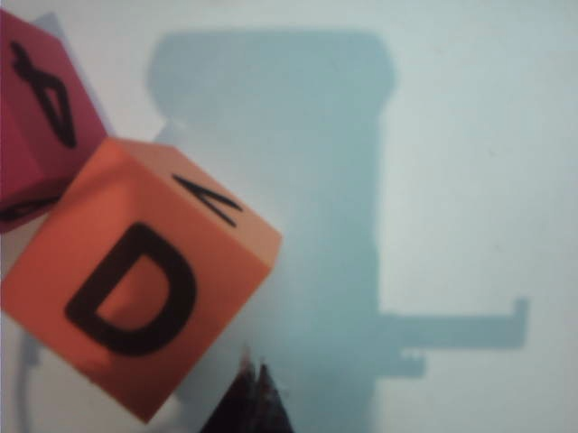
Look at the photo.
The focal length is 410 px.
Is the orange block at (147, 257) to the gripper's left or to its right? left
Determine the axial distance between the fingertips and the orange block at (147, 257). 1.8 cm
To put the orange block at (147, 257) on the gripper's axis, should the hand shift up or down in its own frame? up
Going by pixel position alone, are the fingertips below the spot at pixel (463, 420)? no
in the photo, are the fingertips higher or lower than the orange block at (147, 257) lower
